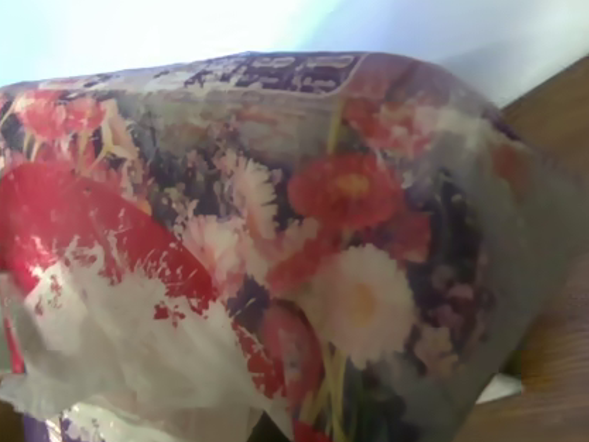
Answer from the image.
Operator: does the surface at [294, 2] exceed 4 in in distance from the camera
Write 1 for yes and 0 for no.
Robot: 1
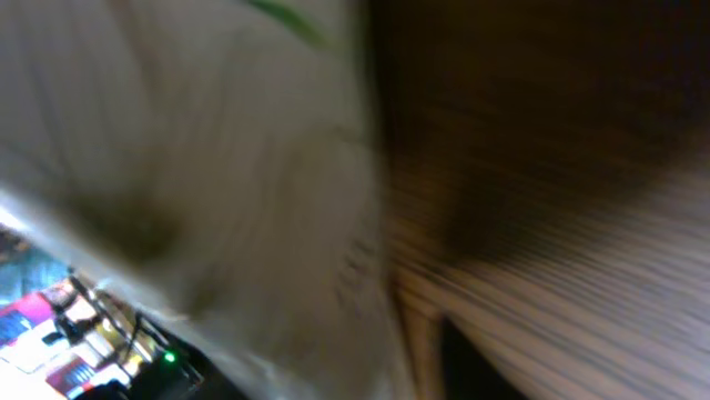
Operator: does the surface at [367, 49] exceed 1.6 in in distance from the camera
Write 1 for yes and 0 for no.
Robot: 1
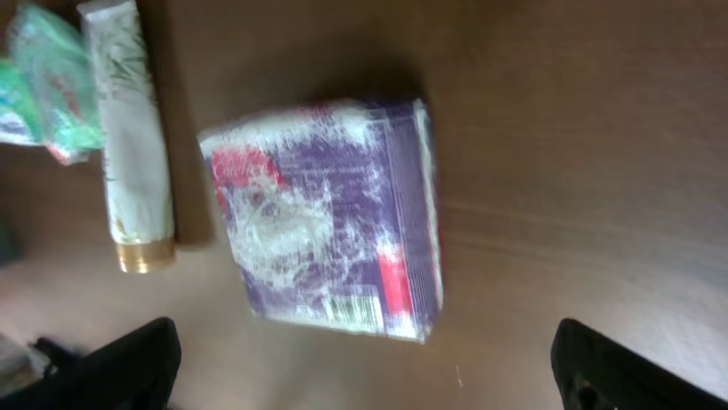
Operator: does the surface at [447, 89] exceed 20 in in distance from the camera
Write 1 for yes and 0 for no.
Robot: 0
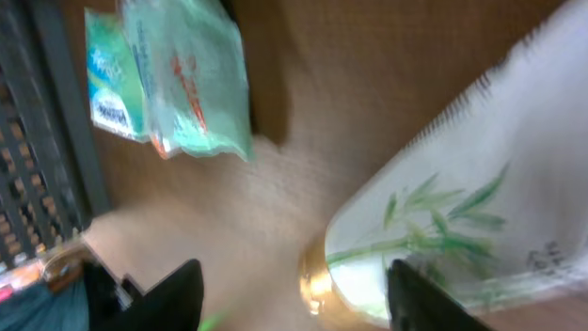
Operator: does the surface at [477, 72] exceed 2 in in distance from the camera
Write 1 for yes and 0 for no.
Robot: 1
